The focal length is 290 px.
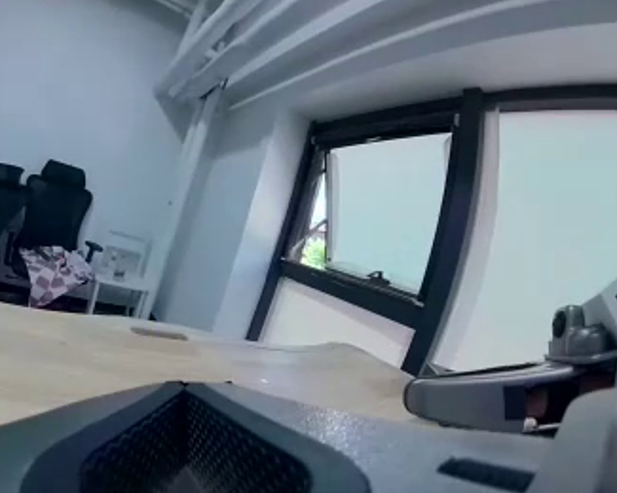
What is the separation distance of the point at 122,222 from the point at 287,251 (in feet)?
4.673

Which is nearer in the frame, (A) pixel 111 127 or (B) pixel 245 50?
(B) pixel 245 50

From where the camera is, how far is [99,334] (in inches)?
14.43

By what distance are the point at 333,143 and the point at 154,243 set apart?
1.492 meters

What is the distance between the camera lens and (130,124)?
76.65 inches

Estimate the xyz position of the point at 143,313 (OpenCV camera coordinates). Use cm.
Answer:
(-118.2, 52.2, 184.6)

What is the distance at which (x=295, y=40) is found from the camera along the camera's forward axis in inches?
55.16

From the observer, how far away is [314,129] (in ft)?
5.860

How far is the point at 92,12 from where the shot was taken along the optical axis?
5.005ft

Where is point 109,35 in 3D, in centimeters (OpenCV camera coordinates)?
(-148.6, -185.0, 167.4)

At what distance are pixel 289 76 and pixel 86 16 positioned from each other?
1856 millimetres

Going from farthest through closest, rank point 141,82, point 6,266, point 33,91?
point 141,82 → point 33,91 → point 6,266

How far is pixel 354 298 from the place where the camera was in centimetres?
140.3

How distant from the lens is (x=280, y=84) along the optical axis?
1.701 meters

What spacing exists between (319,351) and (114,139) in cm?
222.6

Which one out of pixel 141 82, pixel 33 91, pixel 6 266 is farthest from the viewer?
pixel 141 82

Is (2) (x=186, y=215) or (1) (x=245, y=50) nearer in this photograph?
(1) (x=245, y=50)

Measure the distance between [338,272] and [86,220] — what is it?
6.403ft

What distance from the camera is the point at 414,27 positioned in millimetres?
1102

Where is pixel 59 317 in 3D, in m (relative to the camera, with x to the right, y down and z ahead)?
(-0.398, 0.127, 0.346)

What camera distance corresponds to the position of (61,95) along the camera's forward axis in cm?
149.5

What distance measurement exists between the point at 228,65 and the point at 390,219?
131.4cm

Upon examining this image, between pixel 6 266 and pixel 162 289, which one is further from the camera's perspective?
pixel 162 289
